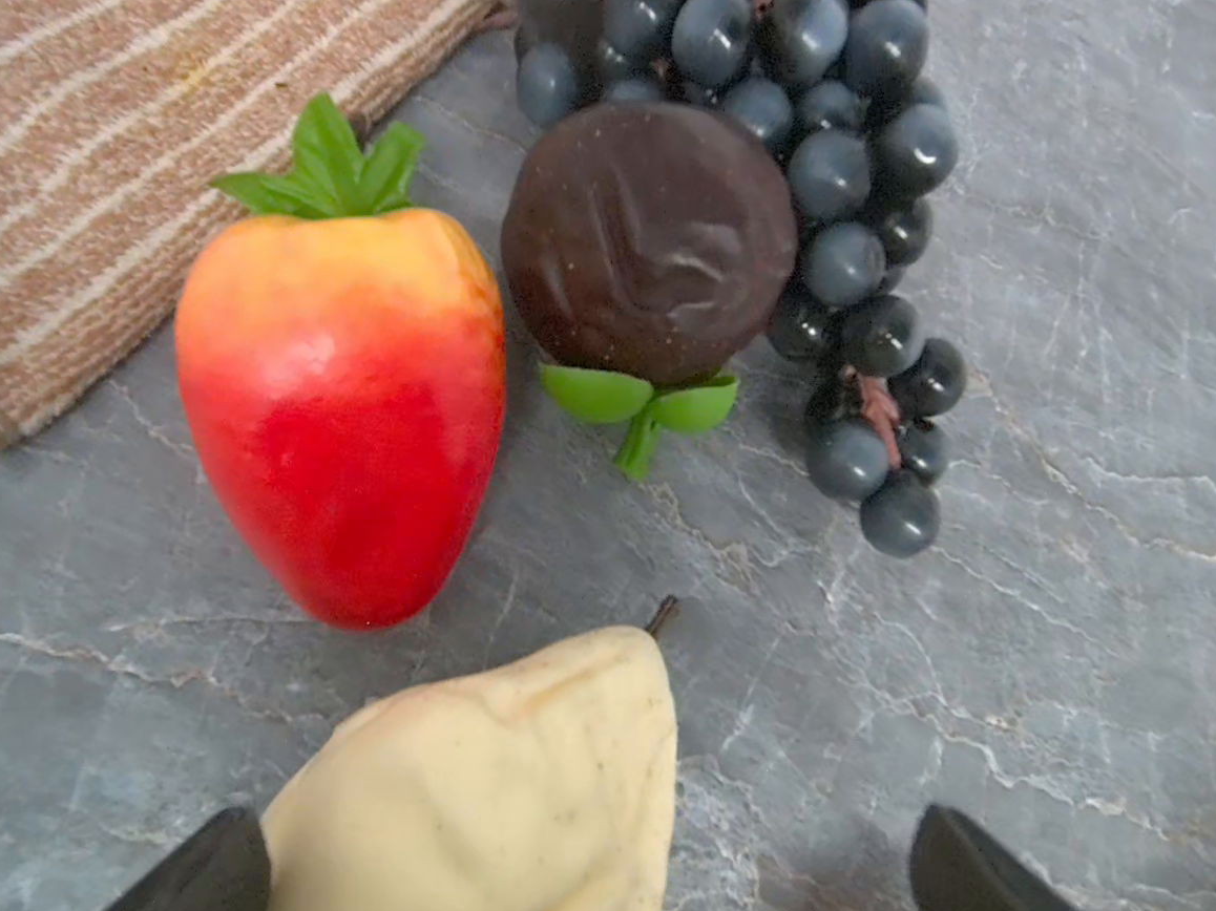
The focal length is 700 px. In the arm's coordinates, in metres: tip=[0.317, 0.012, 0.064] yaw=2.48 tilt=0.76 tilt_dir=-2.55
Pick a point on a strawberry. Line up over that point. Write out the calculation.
Strawberry: at (344, 406)
Going straight down, the gripper lands at: (505, 764)
Error right in the image ≈ -0.036 m
Error up in the image ≈ 0.059 m
Image right, in the arm's axes = (cos(yaw), sin(yaw)) = (cos(2.48), sin(2.48)) = (-0.789, 0.614)
Image up, in the arm's axes = (-sin(yaw), cos(yaw)) = (-0.614, -0.789)
Move = error right * image right + error up * image up = -0.036 * (-0.789, 0.614) + 0.059 * (-0.614, -0.789) = (-0.008, -0.069) m
New position = tip + move = (0.317, 0.012) + (-0.008, -0.069) = (0.309, -0.057) m
Length of the move = sqrt((-0.008)^2 + (-0.069)^2) = 0.069 m
Already lined up (within 0.02 m)? 0.069 >= 0.02, so no
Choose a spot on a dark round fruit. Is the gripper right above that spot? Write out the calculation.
Dark round fruit: at (648, 242)
Going straight down, the gripper lands at: (505, 764)
Error right in the image ≈ 0.015 m
Error up in the image ≈ 0.090 m
Image right, in the arm's axes = (cos(yaw), sin(yaw)) = (cos(2.48), sin(2.48)) = (-0.789, 0.614)
Image up, in the arm's axes = (-sin(yaw), cos(yaw)) = (-0.614, -0.789)
Move = error right * image right + error up * image up = 0.015 * (-0.789, 0.614) + 0.090 * (-0.614, -0.789) = (-0.067, -0.062) m
New position = tip + move = (0.317, 0.012) + (-0.067, -0.062) = (0.250, -0.050) m
Length of the move = sqrt((-0.067)^2 + (-0.062)^2) = 0.091 m
Lined up (within 0.02 m)? 0.091 >= 0.02, so no
